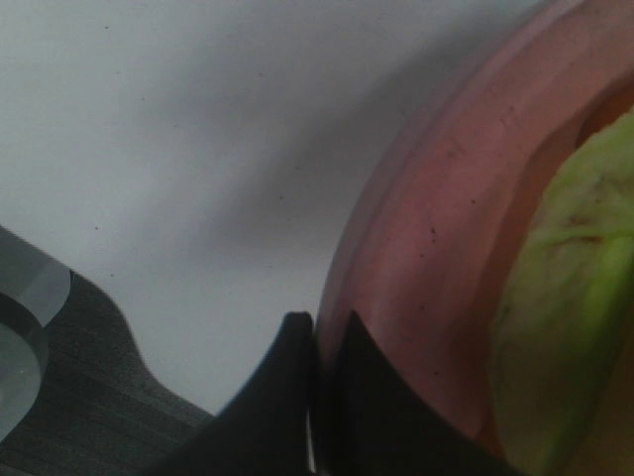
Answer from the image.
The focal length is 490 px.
[request] Order the pink plate seen at (426, 258) and the spot at pixel (79, 198) by distance to the camera: which is closest? Answer in a sentence.
[reply] In this photo, of the pink plate seen at (426, 258) and the spot at pixel (79, 198), the one closer to the camera is the pink plate seen at (426, 258).
[request] Looking at this photo, what's the depth of the spot at pixel (563, 134)? Answer in a sentence.
[reply] The spot at pixel (563, 134) appears at a camera distance of 125 mm.
[request] Between the spot at pixel (279, 322) and the spot at pixel (497, 299), which is further from where the shot was taken? Answer in a sentence.
[reply] Between the spot at pixel (279, 322) and the spot at pixel (497, 299), the one that lies farther from the camera is the spot at pixel (279, 322).
[request] What's the camera's distance to the spot at pixel (58, 441)? Answer in a sentence.
[reply] Seen from the camera, the spot at pixel (58, 441) lies at a depth of 1040 mm.
[request] Say which is more distant from the camera: the spot at pixel (28, 380) or the spot at pixel (492, 202). Answer in a sentence.
[reply] Of the spot at pixel (28, 380) and the spot at pixel (492, 202), the one farther from the camera is the spot at pixel (28, 380).
[request] If you measured straight from the pink plate seen at (426, 258) to the spot at pixel (279, 322) with a ruler, what would you get? Answer in a sentence.
[reply] The distance of the pink plate seen at (426, 258) from the spot at pixel (279, 322) is about 131 mm.
